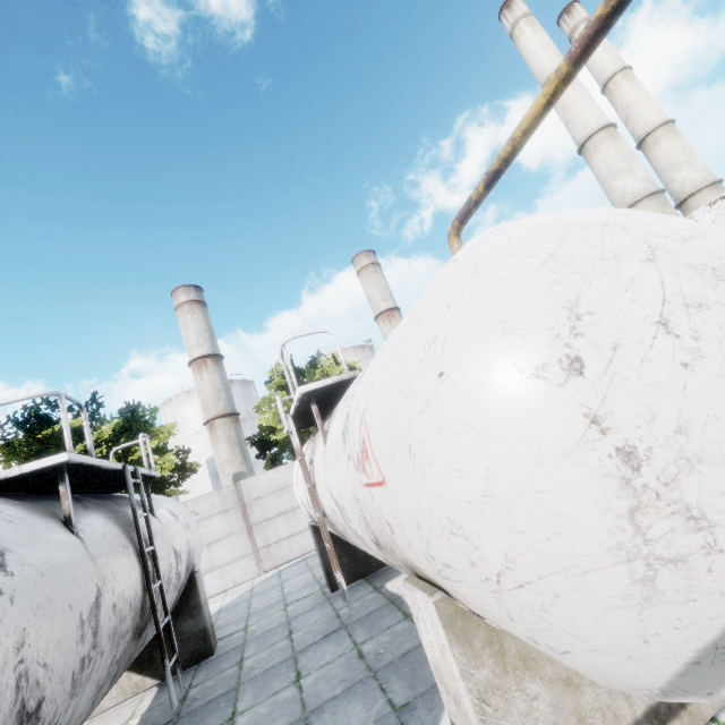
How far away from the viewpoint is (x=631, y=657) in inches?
65.4

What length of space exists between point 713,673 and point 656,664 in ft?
0.81

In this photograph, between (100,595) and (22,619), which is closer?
(22,619)

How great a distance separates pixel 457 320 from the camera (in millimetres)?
2064

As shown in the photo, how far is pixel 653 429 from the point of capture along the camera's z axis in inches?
59.1

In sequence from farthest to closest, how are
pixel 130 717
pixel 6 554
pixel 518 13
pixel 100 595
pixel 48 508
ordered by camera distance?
pixel 518 13 → pixel 130 717 → pixel 48 508 → pixel 100 595 → pixel 6 554

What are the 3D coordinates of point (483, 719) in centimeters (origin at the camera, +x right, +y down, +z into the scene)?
(82, 242, 245)

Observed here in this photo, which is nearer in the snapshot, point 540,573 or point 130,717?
point 540,573

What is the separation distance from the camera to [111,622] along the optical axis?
13.4 feet

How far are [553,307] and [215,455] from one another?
6342 centimetres

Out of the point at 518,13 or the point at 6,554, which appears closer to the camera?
the point at 6,554

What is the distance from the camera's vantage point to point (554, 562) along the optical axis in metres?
1.63

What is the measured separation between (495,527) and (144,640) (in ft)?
21.8

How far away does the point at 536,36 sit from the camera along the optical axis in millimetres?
28891

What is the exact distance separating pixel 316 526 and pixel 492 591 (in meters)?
8.47

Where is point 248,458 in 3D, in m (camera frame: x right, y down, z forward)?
(-18.68, 15.70, 59.47)

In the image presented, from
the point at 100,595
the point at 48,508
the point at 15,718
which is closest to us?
the point at 15,718

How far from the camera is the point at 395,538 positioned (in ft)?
9.55

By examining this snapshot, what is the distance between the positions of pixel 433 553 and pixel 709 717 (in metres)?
2.80

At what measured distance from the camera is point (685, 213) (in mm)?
28469

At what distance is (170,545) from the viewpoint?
6.96m

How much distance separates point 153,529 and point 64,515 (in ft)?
8.97

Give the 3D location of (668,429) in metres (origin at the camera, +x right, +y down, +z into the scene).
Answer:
(1.26, 0.28, 1.49)
